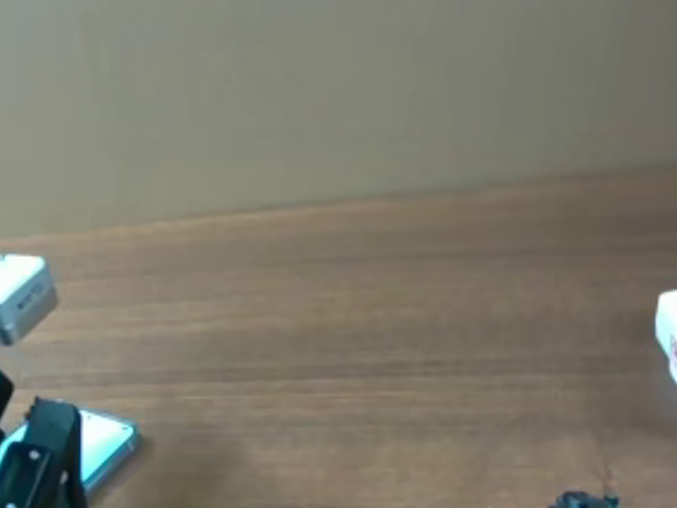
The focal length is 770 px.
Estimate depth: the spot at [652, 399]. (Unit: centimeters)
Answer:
39.1 cm
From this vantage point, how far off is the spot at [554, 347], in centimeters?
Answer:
43.3 cm
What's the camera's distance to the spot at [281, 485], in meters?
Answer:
0.355 m
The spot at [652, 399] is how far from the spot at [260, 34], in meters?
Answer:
0.355 m
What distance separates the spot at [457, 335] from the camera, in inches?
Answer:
17.7 in
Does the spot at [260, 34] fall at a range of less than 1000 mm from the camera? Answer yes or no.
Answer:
yes
